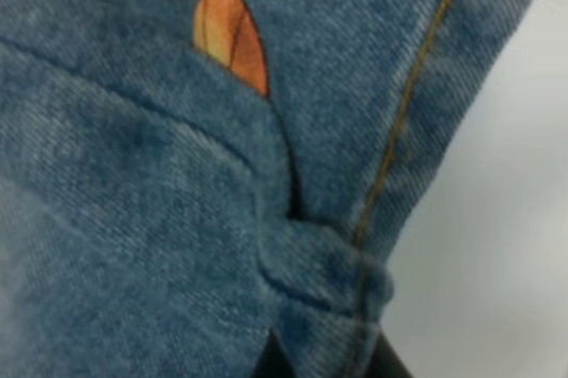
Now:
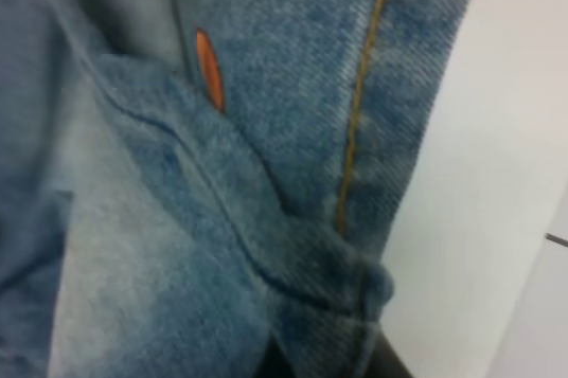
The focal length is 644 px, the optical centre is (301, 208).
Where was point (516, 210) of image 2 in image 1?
out of view
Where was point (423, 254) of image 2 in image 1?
[470, 284]
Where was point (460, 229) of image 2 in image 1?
[519, 253]
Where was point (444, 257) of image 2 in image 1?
[497, 287]
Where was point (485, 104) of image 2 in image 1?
[559, 96]
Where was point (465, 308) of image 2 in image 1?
[522, 348]
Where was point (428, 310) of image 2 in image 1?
[474, 350]
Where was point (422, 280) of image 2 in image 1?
[467, 314]
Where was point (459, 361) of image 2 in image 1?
out of view
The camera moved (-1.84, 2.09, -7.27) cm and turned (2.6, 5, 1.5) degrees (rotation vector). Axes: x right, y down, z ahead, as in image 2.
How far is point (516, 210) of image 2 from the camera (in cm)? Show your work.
Same point in image 1: out of view, so can't triangulate
Depth by eye: about 41.1 cm
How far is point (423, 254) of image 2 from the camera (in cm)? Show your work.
Same point in image 1: (470, 284)
Lens distortion: small
Without the rotation = (470, 284) rotated by (-2.6, -5, -1.5) degrees = (414, 308)
Shift in y = 308 - 254 = 54 px
Pixels from centre = 308 - 208 = 100 px
Depth = (focal length * move down - pixels from centre * move ahead) / shift = (644 * 2.09 - 100 * (-7.27)) / 54 = (1345.96 - (-727)) / 54 = 2072.96 / 54 = 38.4 cm
